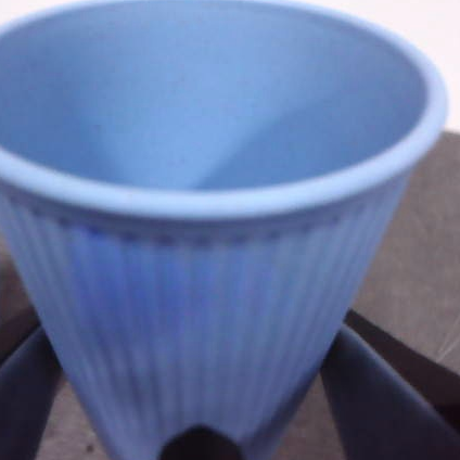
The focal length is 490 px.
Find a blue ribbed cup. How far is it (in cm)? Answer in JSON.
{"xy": [192, 160], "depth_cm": 12.4}
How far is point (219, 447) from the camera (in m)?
0.085
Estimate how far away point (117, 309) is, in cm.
6.6
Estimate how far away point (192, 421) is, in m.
0.085
